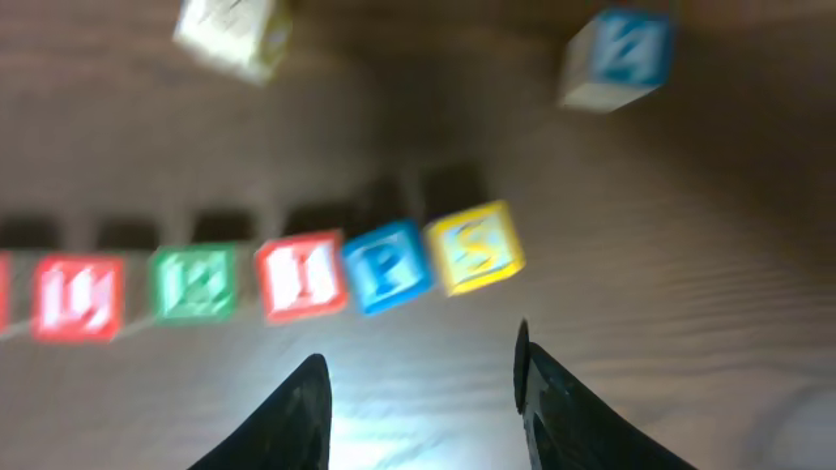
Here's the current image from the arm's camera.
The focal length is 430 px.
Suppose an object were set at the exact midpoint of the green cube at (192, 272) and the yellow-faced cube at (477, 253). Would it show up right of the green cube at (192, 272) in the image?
yes
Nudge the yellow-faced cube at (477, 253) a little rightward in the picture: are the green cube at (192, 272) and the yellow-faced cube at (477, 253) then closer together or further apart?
further apart
